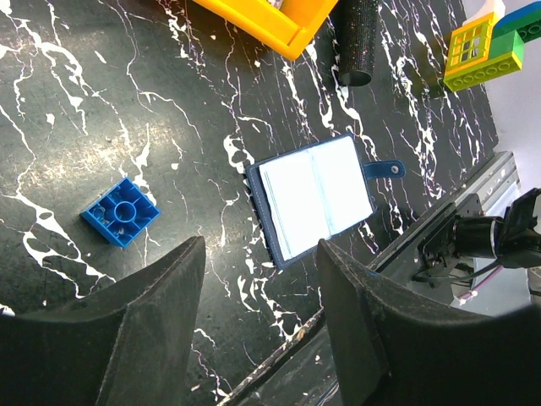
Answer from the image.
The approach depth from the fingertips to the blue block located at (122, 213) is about 0.050 meters.
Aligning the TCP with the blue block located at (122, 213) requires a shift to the left.
